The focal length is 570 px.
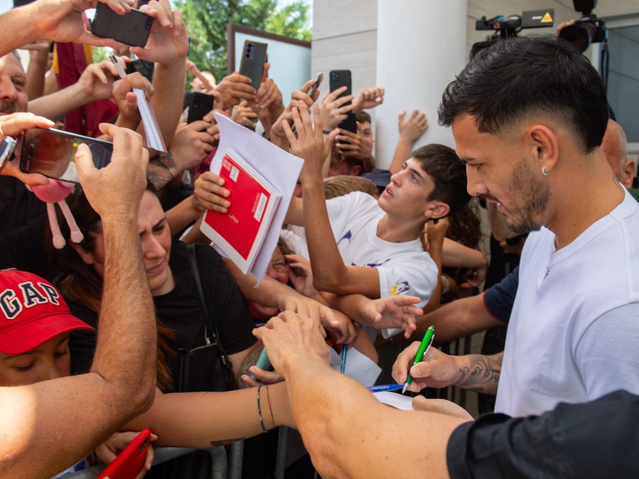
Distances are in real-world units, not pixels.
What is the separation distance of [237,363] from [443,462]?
1269 mm

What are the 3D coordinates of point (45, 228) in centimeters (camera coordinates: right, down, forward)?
(-103, -4, 217)

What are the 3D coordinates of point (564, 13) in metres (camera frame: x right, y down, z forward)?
(2.69, -2.47, 6.26)

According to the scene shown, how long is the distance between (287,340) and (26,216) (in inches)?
64.7

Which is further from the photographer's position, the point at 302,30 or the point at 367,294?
the point at 302,30

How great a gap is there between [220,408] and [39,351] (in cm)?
54

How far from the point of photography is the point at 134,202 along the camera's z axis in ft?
5.24

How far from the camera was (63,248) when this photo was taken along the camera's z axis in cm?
204

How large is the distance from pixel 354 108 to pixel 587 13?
6.68ft

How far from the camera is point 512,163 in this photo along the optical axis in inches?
61.3

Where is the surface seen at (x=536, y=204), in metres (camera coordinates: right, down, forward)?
(0.58, -0.09, 1.54)

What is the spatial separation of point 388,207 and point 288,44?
3562 mm

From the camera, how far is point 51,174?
1.74m

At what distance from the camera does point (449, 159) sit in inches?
114

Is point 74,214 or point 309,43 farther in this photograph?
point 309,43

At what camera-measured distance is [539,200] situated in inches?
60.3

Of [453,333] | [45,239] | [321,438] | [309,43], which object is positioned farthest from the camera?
[309,43]

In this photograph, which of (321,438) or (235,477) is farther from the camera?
(235,477)

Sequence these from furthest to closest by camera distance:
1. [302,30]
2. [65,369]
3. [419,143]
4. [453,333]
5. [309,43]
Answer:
[302,30] > [309,43] > [419,143] > [453,333] > [65,369]

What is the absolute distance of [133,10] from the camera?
204 cm

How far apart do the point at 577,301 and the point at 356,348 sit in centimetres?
102

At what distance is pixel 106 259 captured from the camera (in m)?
1.55

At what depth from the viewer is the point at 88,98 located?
2.87m
